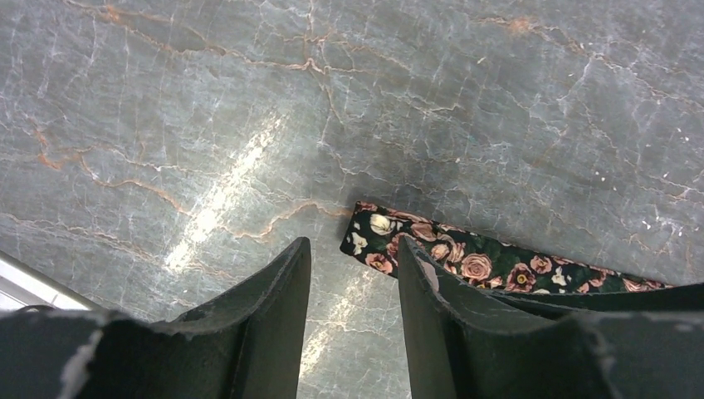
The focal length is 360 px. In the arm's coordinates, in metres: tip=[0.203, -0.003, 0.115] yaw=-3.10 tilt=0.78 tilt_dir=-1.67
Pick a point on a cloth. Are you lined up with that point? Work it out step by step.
Cloth: pixel (492, 263)
Where the gripper would land if lowered vertically: (333, 209)
Gap right in the picture ≈ 0.115 m
Gap up in the picture ≈ -0.042 m
Picture right, in the arm's axes = (cos(yaw), sin(yaw)) = (cos(-3.10), sin(-3.10)) = (-0.999, -0.042)
Picture up, in the arm's axes = (-sin(yaw), cos(yaw)) = (0.042, -0.999)
Move = gap right × picture right + gap up × picture up = 0.115 × (-0.999, -0.042) + (-0.042) × (0.042, -0.999) = (-0.117, 0.037) m
Goal = tip + move = (0.203, -0.003) + (-0.117, 0.037) = (0.086, 0.034) m
Length of the move = √((-0.117)² + 0.037²) = 0.123 m
Lined up (within 0.02 m)? 0.123 ≥ 0.02, so no
